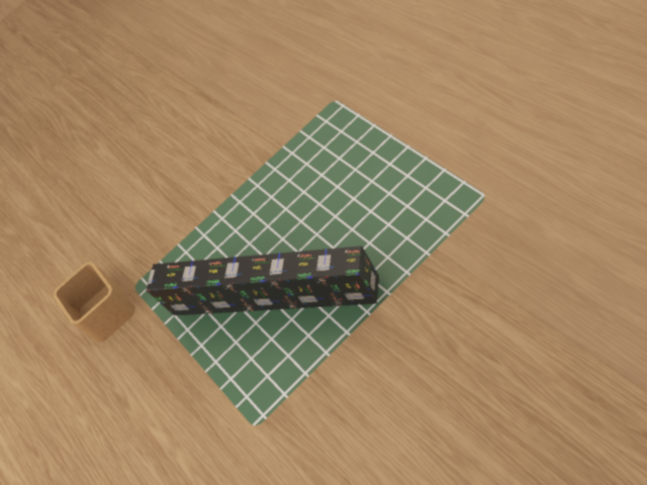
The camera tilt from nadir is 38°.
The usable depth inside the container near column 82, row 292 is 4.7cm.
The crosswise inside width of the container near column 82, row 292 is 5.3cm.
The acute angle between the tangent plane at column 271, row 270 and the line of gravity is 90°.
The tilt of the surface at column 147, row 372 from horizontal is 0°.
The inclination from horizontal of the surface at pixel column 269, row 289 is 90°.
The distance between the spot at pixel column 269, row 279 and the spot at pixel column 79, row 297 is 28.3cm.
